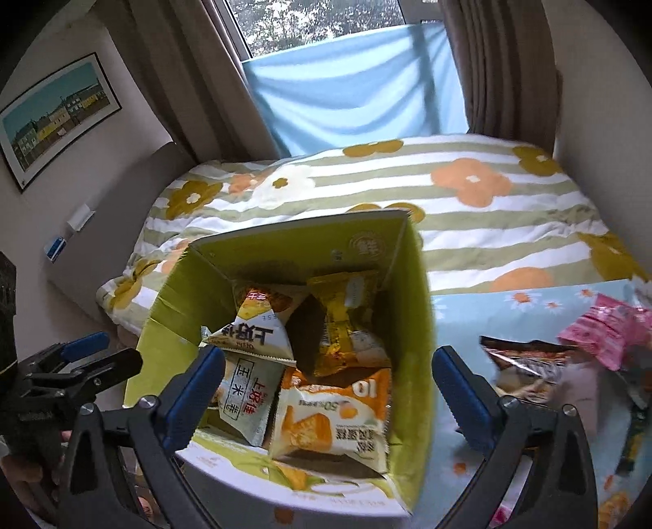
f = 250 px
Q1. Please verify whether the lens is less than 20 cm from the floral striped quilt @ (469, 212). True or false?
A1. False.

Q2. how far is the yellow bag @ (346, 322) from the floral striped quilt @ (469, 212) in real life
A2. Approximately 49.3 cm.

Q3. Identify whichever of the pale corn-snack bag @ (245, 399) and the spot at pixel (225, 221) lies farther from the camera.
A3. The spot at pixel (225, 221).

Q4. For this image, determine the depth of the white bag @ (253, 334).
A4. Approximately 22.7 cm.

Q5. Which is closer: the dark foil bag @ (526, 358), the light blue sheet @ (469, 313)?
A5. The dark foil bag.

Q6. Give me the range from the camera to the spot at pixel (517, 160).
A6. Approximately 59.1 cm.

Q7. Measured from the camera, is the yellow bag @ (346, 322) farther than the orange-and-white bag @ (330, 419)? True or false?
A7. True.

